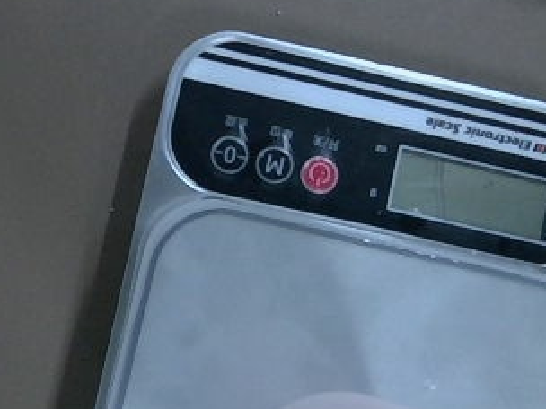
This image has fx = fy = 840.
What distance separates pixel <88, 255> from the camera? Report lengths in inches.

Pixel <88, 255> sits about 10.7 in away.

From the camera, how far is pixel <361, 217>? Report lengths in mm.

That's 267 mm.

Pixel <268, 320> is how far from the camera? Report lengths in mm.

Its depth is about 247 mm.

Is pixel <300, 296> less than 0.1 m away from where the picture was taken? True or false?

False

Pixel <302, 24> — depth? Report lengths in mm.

Somewhere near 285 mm.

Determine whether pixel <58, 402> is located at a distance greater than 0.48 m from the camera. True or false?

False

